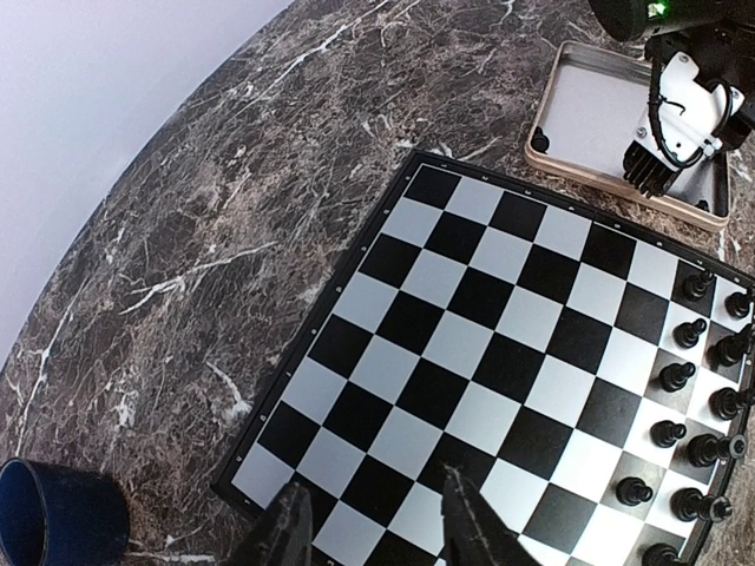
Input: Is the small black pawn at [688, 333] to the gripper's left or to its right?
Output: That's right.
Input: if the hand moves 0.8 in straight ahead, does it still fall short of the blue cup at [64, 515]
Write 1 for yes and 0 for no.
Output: 1
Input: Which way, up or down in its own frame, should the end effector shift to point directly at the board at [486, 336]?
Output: In the gripper's frame, the vertical direction toward the board at [486, 336] is down.
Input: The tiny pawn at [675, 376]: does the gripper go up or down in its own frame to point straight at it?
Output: Shift down.
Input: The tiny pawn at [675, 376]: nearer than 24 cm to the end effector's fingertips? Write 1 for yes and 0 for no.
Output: 1
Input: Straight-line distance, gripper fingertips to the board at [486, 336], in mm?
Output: Close to 148 mm.
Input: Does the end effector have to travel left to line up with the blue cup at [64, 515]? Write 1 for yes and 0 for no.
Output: 1
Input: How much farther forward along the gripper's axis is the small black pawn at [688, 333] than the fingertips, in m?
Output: 0.091 m or so.
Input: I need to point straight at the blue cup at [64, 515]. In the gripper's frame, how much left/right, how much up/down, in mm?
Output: You'd move 204 mm to the left and 128 mm down.
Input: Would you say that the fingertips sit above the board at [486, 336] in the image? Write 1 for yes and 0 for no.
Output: 0.
